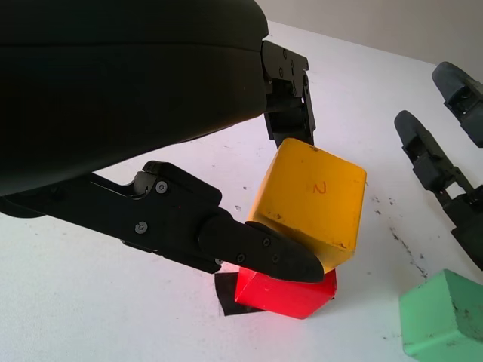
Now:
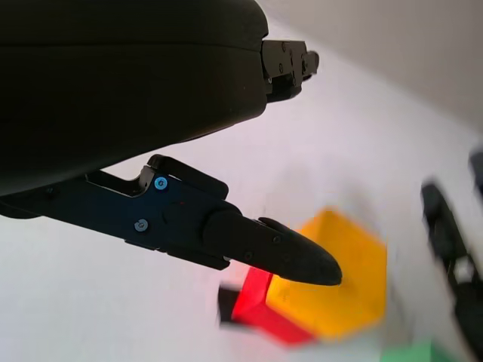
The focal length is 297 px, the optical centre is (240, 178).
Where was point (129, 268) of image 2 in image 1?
[111, 278]
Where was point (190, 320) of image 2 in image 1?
[191, 317]
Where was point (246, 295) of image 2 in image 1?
[244, 277]
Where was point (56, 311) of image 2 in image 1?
[37, 345]
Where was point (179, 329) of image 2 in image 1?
[181, 329]
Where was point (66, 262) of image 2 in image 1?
[38, 290]
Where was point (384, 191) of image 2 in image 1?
[365, 139]
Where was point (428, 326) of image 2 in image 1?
[437, 261]
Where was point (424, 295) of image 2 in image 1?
[427, 232]
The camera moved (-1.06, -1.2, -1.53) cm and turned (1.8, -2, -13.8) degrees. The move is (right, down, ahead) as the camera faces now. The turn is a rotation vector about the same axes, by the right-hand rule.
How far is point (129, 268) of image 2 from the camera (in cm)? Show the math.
Match in image 1: (111, 278)
Lens distortion: small
Corrected for the turn = (111, 278) rotated by (-1.8, 2, 13.8) degrees = (101, 254)
Parallax in x = 101 - 129 = -28 px
Pixels from centre = 101 - 240 = -139 px
Depth = (focal length * move right - pixels from centre * move ahead) / parallax = (297 * (-1.06) - (-139) * (-1.53)) / (-28) = (-314.82 - 212.67) / (-28) = -527.49 / (-28) = 18.8 cm
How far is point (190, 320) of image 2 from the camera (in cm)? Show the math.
Match in image 1: (191, 317)
Lens distortion: small
Corrected for the turn = (191, 317) rotated by (-1.8, 2, 13.8) degrees = (168, 313)
Parallax in x = 168 - 190 = -22 px
Pixels from centre = 168 - 240 = -72 px
Depth = (focal length * move right - pixels from centre * move ahead) / parallax = (297 * (-1.06) - (-72) * (-1.53)) / (-22) = (-314.82 - 110.16) / (-22) = -424.98 / (-22) = 19.3 cm
